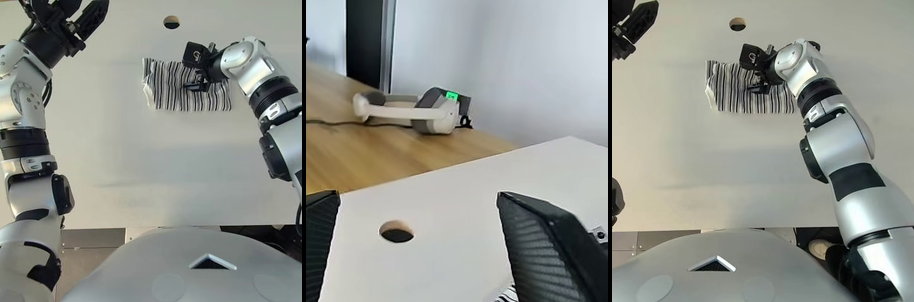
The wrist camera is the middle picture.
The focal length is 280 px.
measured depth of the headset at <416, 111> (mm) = 748
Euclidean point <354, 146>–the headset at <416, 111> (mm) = 203
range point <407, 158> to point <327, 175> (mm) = 181
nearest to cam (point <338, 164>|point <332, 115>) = point <338, 164>
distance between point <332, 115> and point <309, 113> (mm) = 61
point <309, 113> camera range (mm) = 767
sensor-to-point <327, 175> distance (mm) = 474
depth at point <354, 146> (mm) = 618
